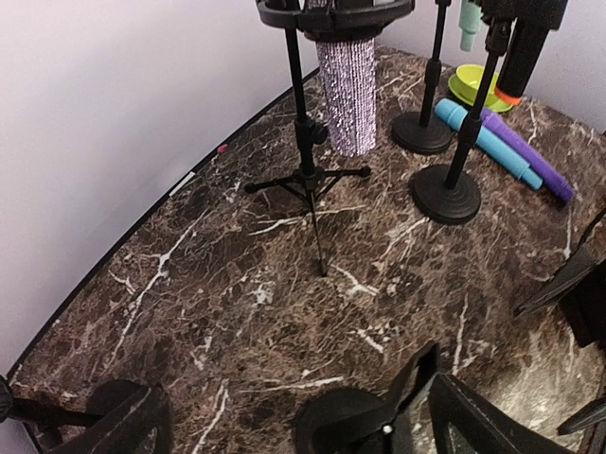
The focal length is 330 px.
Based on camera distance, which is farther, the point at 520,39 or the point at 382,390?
the point at 382,390

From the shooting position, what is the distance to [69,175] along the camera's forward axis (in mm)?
374

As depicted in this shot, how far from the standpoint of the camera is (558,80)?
55.1cm

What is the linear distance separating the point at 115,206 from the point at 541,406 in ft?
2.15

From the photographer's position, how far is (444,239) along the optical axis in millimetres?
412

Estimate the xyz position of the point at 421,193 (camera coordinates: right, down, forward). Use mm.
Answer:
(181, -50, 441)

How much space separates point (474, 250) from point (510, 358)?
6.09 inches

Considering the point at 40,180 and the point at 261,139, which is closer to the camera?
the point at 40,180

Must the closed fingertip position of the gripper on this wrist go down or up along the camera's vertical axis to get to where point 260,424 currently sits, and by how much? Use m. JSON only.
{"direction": "down", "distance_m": 0.159}

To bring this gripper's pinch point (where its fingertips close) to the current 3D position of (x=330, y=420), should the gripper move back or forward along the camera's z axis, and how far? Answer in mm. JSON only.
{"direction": "forward", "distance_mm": 199}

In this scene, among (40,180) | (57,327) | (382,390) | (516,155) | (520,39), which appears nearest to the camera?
(520,39)

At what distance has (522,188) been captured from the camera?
442mm

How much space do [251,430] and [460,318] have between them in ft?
0.90

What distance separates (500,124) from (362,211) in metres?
0.31

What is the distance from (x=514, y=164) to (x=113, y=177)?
0.64 meters

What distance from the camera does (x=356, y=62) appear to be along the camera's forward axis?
0.18m

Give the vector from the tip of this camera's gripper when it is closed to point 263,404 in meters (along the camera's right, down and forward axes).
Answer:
(-0.037, 0.140, 0.230)

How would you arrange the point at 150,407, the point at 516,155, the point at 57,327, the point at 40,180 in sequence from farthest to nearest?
1. the point at 516,155
2. the point at 57,327
3. the point at 40,180
4. the point at 150,407

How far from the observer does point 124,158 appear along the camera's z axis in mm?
442

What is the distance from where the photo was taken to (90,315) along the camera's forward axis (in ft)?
1.33

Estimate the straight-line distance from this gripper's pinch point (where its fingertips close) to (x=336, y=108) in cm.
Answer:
18.6

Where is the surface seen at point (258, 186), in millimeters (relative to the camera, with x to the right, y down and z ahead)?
(-55, -61, 475)

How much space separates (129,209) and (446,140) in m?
0.55

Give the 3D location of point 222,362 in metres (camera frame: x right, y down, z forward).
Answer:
(-0.086, 0.158, 0.355)

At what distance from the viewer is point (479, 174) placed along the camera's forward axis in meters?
0.47

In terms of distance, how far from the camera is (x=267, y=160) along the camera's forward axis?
53.5 cm
